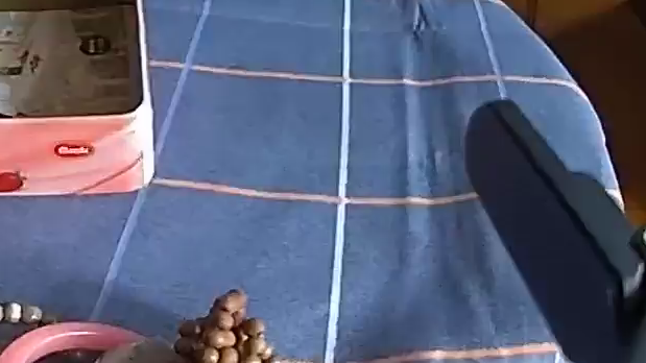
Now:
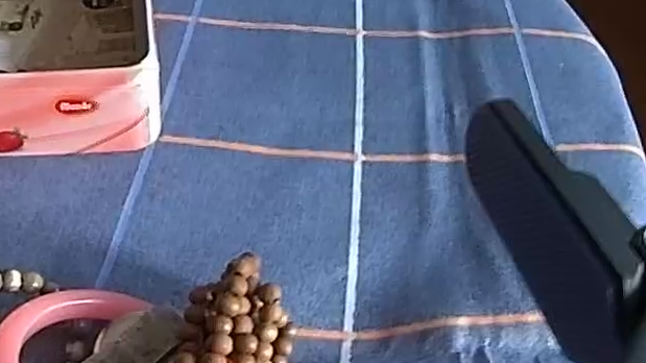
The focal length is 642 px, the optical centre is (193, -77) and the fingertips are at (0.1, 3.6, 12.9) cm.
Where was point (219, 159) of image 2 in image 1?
[210, 200]
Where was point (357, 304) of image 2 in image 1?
[338, 338]
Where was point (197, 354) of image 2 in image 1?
out of view
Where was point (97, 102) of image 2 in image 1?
[94, 147]
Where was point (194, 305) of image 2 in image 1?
[183, 337]
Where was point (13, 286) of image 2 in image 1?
[13, 317]
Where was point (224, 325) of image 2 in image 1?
[211, 356]
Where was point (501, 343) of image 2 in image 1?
out of view
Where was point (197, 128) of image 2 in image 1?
[189, 171]
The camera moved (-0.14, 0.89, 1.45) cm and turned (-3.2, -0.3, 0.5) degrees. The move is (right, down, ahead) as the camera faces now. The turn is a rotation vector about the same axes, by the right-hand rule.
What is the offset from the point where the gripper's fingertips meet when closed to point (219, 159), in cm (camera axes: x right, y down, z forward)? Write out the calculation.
Same point in image 1: (210, 200)
Lens distortion: too large to triangulate
Estimated depth: about 26.2 cm
Right of the camera: about 1.1 cm
Down from the camera: about 10.1 cm
From the fingertips = (right, down, depth) - fingertips = (1.1, 10.1, 26.2) - (0.1, 3.6, 12.9) = (1.0, 6.5, 13.3) cm
Between the fingers? no
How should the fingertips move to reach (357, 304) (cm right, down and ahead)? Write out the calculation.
Same point in image 1: (338, 338)
Lens distortion: too large to triangulate
Estimated depth: about 19.5 cm
Right of the camera: about 5.9 cm
Down from the camera: about 13.7 cm
From the fingertips = (right, down, depth) - fingertips = (5.9, 13.7, 19.5) - (0.1, 3.6, 12.9) = (5.8, 10.1, 6.6) cm
Between the fingers? no
